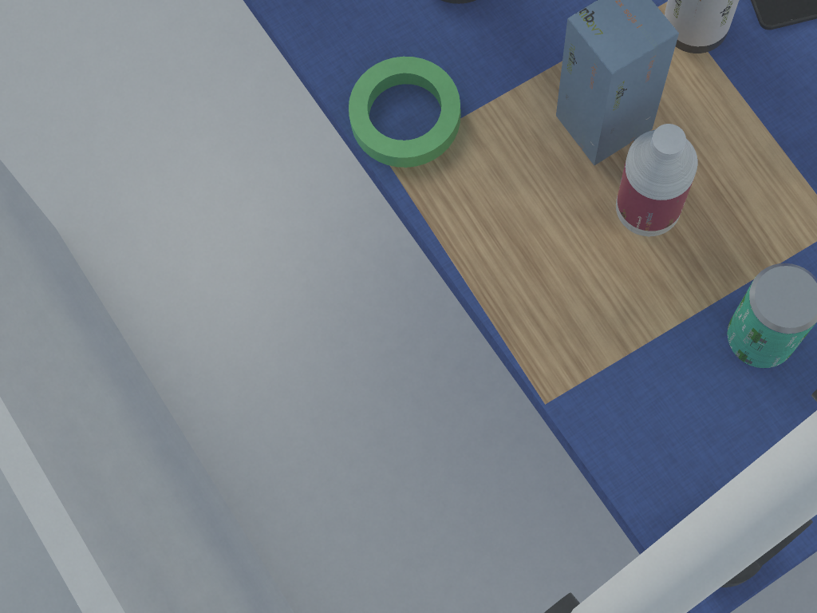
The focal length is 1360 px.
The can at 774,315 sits 3.9 ft from the camera.
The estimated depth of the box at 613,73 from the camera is 3.9 ft.
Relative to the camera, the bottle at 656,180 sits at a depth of 4.1 ft.
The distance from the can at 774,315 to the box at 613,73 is 0.8 ft.
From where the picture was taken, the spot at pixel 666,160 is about 4.0 ft away.
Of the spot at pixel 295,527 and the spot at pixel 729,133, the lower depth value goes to the spot at pixel 729,133.
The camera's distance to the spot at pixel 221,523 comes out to 5.9 ft.
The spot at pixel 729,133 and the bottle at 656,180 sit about 0.6 ft from each other.
